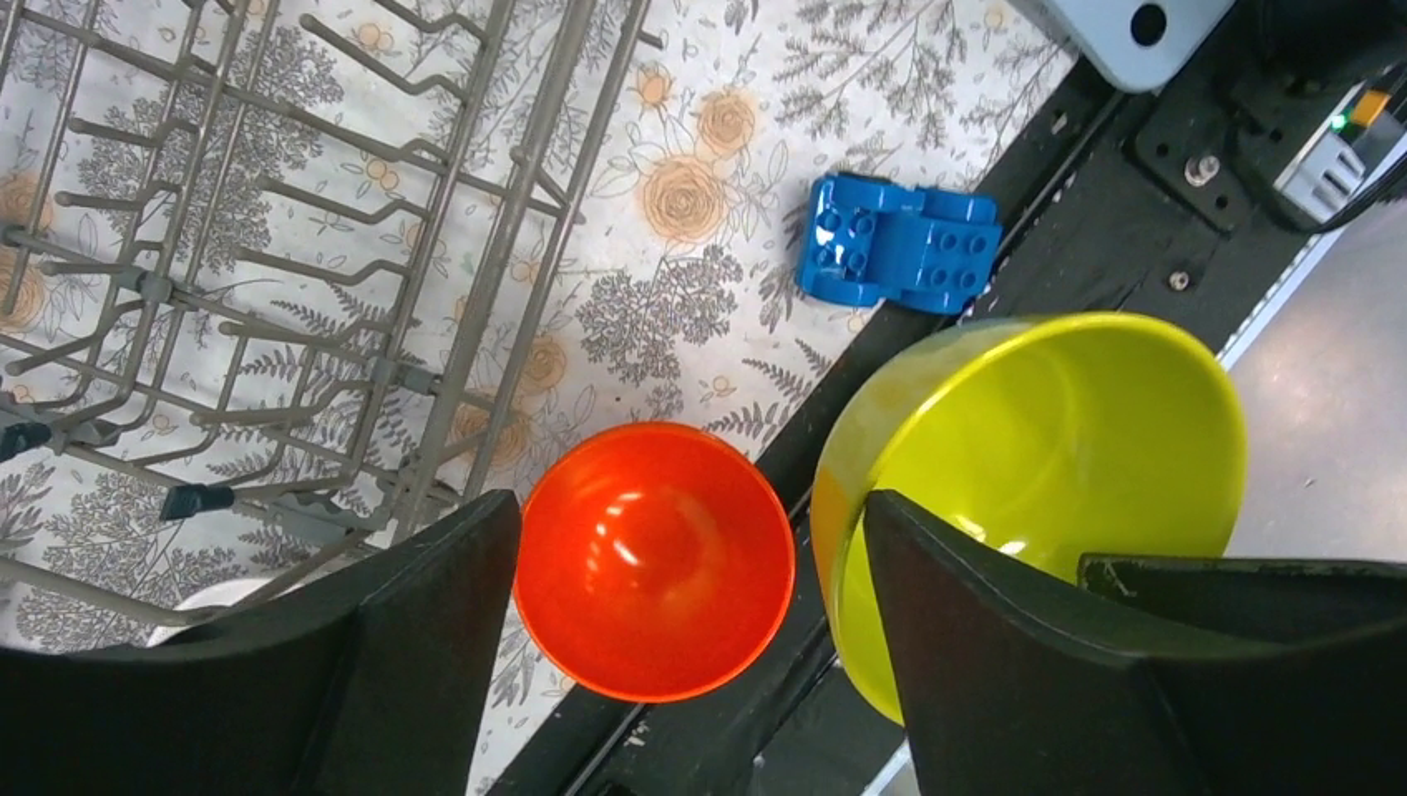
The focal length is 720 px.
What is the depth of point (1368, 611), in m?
0.149
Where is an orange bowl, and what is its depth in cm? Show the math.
Pixel: (657, 556)
Opposite edges: (640, 700), (672, 423)
Size in the image = √((672 − 640)² + (700 − 423)²) = 279 px
Physical size ≈ 11.5 cm
Distance = focal length × physical size ÷ size in the image = 720 × 11.5 ÷ 279 = 29.7 cm
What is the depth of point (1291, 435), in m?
0.370
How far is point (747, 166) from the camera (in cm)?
34.4
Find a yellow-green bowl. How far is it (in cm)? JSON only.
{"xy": [1052, 427], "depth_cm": 20.2}
